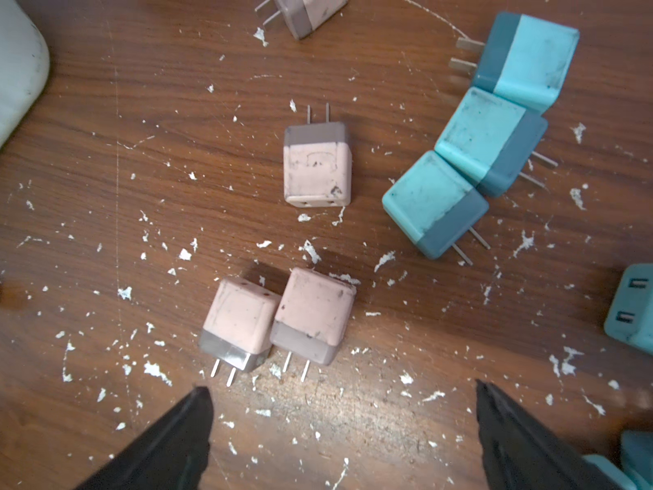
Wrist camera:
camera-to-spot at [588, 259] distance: 15.8 cm
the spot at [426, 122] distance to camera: 18.3 cm
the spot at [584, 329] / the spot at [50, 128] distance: 43.6 cm
